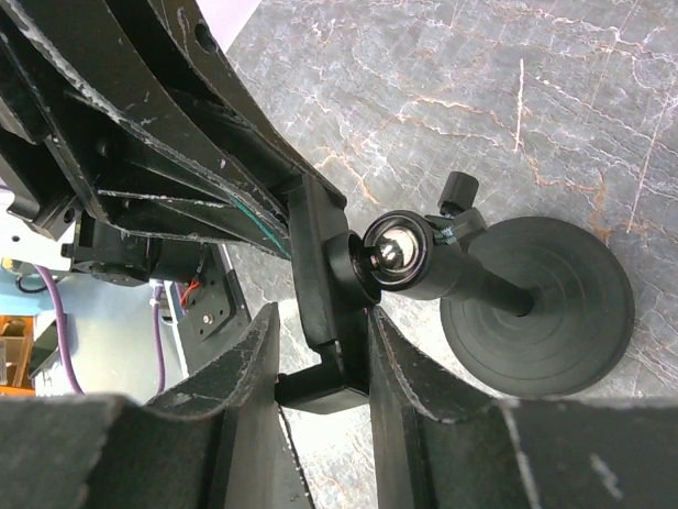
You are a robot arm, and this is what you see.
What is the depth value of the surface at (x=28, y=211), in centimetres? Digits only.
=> 14.5
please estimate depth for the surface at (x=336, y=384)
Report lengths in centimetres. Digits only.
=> 11.8
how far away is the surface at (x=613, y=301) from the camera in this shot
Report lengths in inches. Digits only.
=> 9.5
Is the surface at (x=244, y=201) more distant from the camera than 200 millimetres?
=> no
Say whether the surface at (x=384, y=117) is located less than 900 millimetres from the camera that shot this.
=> yes
